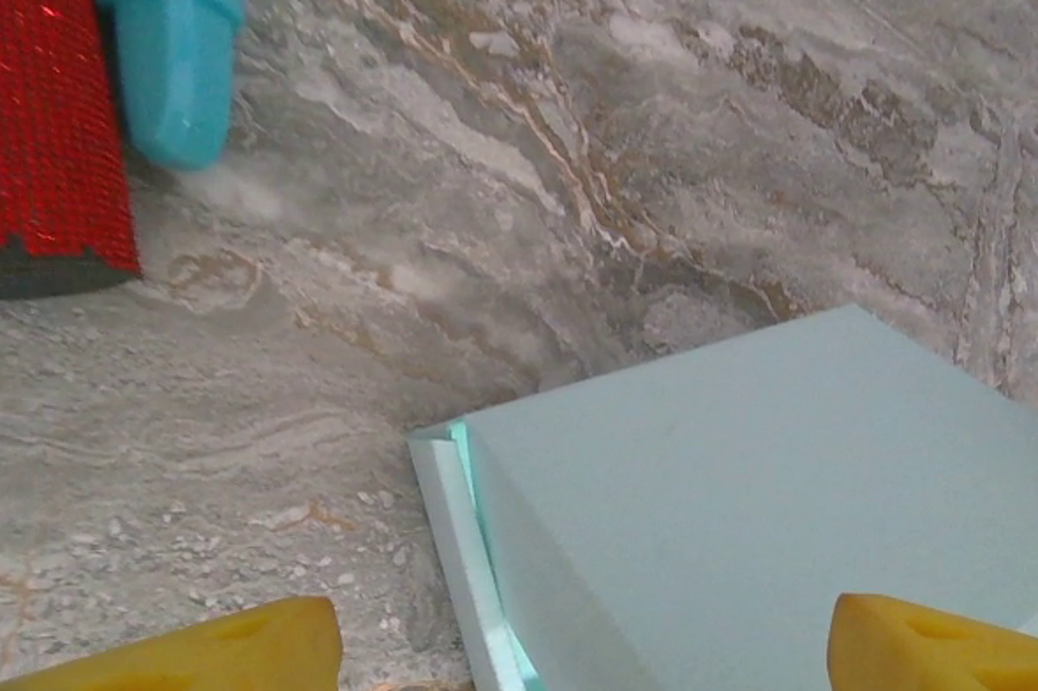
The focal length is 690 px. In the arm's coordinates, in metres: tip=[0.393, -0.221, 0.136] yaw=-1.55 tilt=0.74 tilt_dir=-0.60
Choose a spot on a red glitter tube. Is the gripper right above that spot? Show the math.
Red glitter tube: pixel (67, 242)
Where the gripper would land: (389, 550)
Error right in the image ≈ -0.075 m
Error up in the image ≈ 0.068 m
Image right, in the arm's axes = (cos(yaw), sin(yaw)) = (cos(-1.55), sin(-1.55)) = (0.021, -1.000)
Image up, in the arm's axes = (-sin(yaw), cos(yaw)) = (1.000, 0.021)
Move = error right · image right + error up · image up = -0.075 · (0.021, -1.000) + 0.068 · (1.000, 0.021) = (0.066, 0.076) m
Target = tip + move = (0.393, -0.221) + (0.066, 0.076) = (0.459, -0.145) m
Distance to move = √(0.066² + 0.076²) = 0.101 m
Lined up (within 0.02 m)? 0.101 ≥ 0.02, so no
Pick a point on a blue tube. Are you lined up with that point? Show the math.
Blue tube: pixel (173, 4)
Where the gripper would land: (389, 550)
Error right in the image ≈ -0.061 m
Error up in the image ≈ 0.128 m
Image right, in the arm's axes = (cos(yaw), sin(yaw)) = (cos(-1.55), sin(-1.55)) = (0.021, -1.000)
Image up, in the arm's axes = (-sin(yaw), cos(yaw)) = (1.000, 0.021)
Move = error right · image right + error up · image up = -0.061 · (0.021, -1.000) + 0.128 · (1.000, 0.021) = (0.127, 0.064) m
Target = tip + move = (0.393, -0.221) + (0.127, 0.064) = (0.520, -0.157) m
Distance to move = √(0.127² + 0.064²) = 0.142 m
Lined up (within 0.02 m)? 0.142 ≥ 0.02, so no
